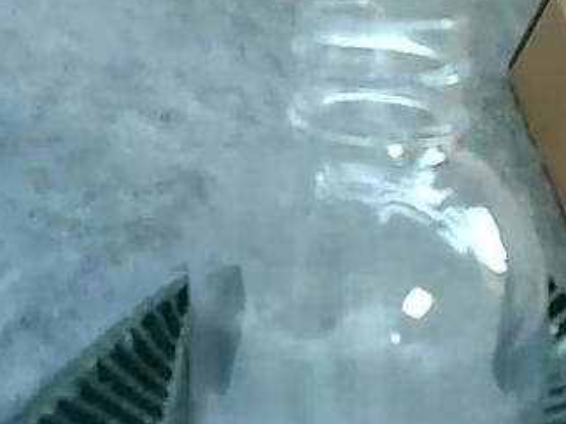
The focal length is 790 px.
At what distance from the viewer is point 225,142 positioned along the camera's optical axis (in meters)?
0.232

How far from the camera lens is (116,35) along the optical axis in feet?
0.817

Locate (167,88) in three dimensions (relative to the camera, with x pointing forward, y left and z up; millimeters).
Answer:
(241, 35, 38)

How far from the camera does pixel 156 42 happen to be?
250 millimetres

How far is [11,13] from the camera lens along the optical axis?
247mm

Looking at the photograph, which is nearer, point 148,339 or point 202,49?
point 148,339

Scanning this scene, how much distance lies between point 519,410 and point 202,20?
189 mm

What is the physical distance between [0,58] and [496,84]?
0.522ft

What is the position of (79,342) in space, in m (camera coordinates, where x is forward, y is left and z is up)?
(0.193, 0.048, -0.030)

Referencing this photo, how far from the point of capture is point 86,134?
0.744ft

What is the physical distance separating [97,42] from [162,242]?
0.246 feet

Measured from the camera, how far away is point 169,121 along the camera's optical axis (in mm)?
233

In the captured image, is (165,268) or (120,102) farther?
(120,102)

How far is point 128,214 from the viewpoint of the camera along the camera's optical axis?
214 mm

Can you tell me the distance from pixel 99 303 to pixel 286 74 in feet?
0.315

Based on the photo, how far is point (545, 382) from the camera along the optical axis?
103 millimetres

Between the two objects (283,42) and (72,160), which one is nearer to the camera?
(72,160)
